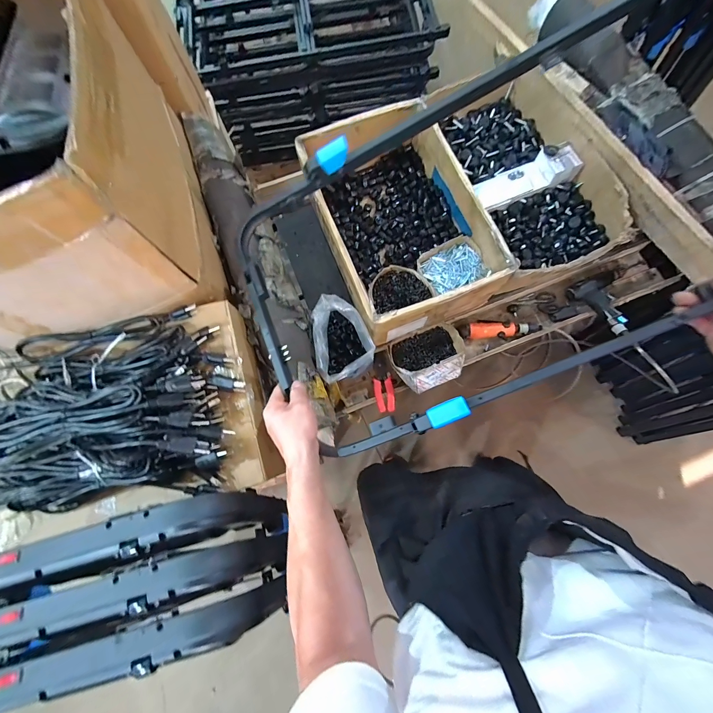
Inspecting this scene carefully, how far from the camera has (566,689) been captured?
0.209 meters

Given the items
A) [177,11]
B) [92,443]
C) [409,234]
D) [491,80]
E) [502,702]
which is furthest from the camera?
[177,11]

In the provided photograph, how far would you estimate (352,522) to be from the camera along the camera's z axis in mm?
1338

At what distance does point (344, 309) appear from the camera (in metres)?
0.713

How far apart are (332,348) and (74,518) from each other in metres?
0.561

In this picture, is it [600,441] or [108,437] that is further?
[600,441]

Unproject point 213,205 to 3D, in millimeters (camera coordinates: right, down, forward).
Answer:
(-327, -347, 736)

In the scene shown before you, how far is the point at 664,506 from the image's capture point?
1.304 m

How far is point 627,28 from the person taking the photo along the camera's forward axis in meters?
0.890

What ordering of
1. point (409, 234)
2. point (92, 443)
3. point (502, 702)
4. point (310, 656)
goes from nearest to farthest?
point (502, 702) → point (310, 656) → point (92, 443) → point (409, 234)

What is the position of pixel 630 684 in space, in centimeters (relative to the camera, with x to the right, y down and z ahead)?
(17.3, 20.7, 20.2)

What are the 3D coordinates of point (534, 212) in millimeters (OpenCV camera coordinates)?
(490, -398, 886)

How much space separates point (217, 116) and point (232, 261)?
0.745 m

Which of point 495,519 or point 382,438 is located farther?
point 382,438

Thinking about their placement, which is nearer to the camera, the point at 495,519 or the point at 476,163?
the point at 495,519

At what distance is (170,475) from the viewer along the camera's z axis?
1.690ft

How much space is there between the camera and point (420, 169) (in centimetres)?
92.2

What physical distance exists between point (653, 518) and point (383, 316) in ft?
5.001

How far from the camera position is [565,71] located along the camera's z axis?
90.5 cm

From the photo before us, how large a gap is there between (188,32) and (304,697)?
2178mm

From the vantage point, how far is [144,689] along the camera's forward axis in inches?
48.58

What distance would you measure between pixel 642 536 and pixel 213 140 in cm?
207.6

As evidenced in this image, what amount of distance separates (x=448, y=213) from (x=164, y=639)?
1.011m
